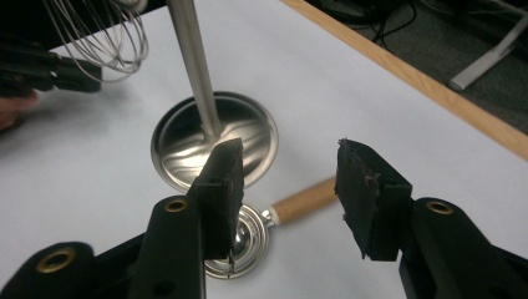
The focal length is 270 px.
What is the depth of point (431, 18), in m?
1.51
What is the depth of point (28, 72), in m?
0.26
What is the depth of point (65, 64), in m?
0.29
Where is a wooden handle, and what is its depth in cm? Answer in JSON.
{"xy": [313, 198], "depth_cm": 26.4}
